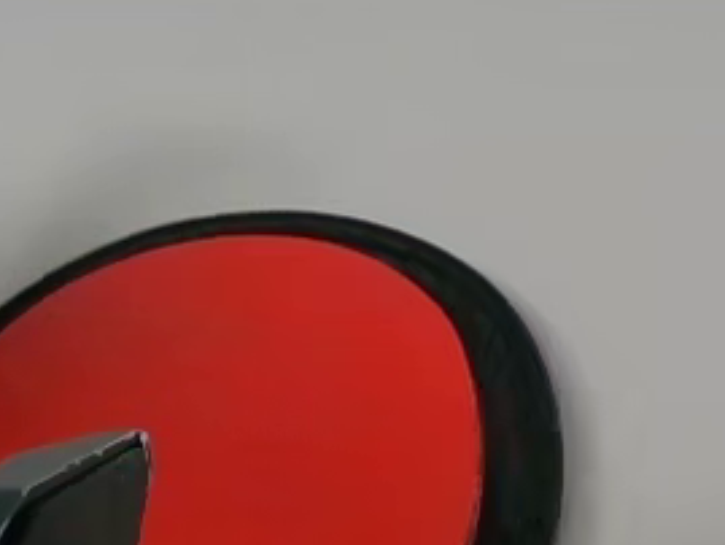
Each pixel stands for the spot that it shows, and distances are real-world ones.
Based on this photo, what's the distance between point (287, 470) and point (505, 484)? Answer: Roughly 4.8 cm.
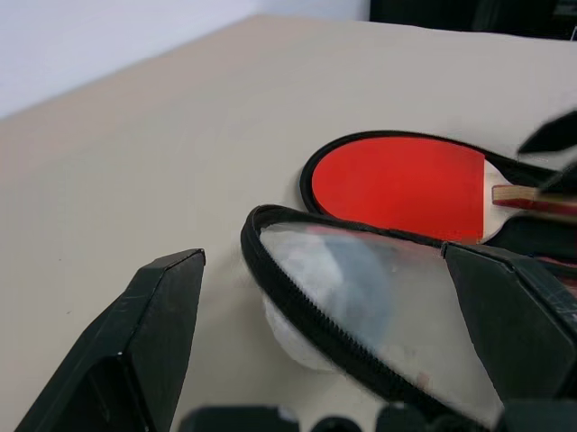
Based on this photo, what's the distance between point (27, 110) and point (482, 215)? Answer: Roughly 57.3 cm.
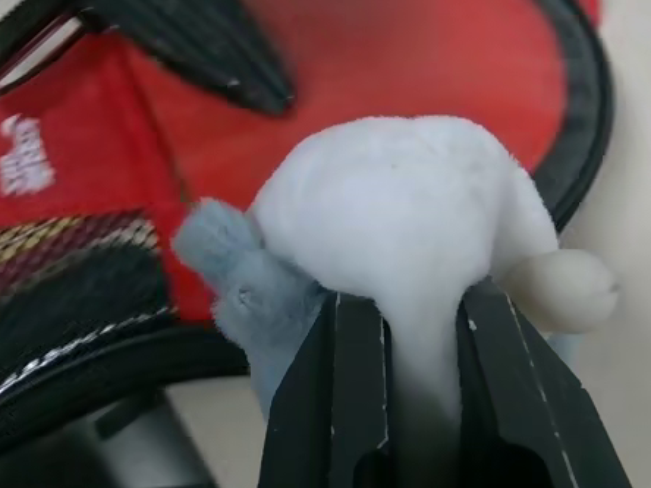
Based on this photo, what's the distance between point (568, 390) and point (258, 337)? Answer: Roughly 4.7 cm.
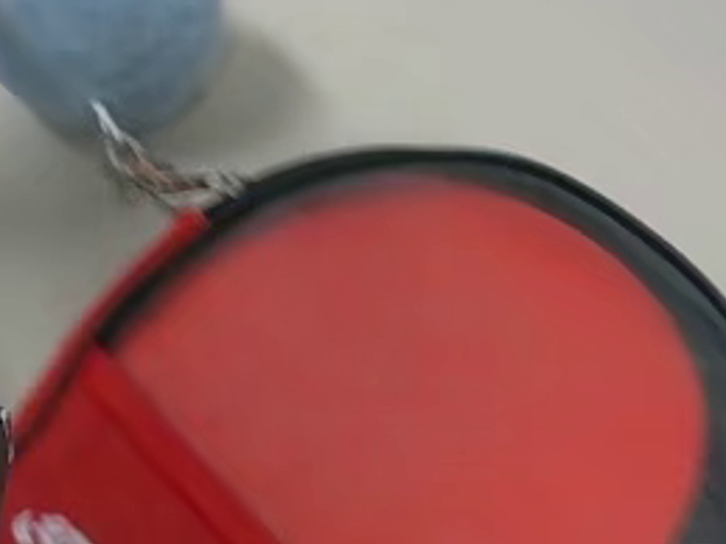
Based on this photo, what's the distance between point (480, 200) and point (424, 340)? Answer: Roughly 5.4 cm.
